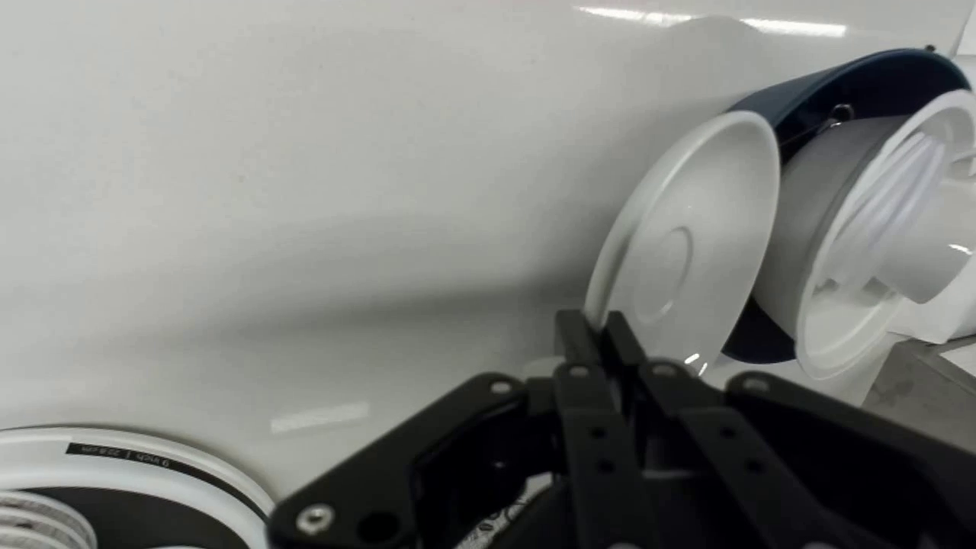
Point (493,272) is 0 mm above the tabletop.
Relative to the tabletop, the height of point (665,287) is 97 mm.
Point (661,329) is 100 mm above the tabletop.
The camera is 255 mm above the tabletop.
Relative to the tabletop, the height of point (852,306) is 71 mm.
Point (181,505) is 35 mm above the tabletop.
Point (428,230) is 0 mm above the tabletop.
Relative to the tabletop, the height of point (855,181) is 92 mm.
